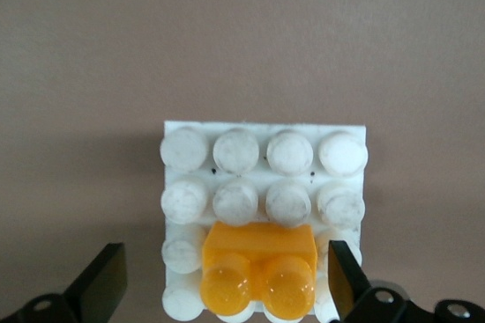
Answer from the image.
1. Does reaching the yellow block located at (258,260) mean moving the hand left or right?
right
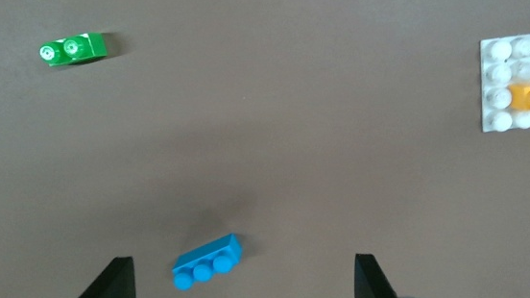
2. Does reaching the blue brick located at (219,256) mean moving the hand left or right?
left
